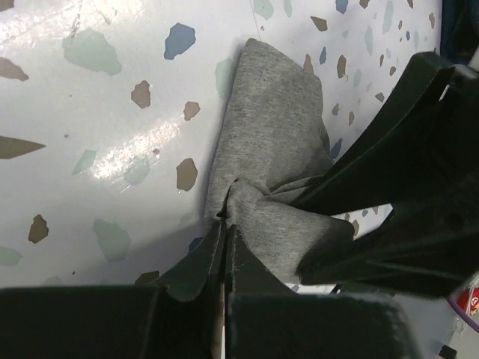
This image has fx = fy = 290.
How far forward, along the gripper's axis, is the grey cloth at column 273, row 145 from the tips of the jaws? 4.5 cm more.
Which way is the grey cloth from the fingertips, left or right, and how far? About 2.5 cm right, I think.
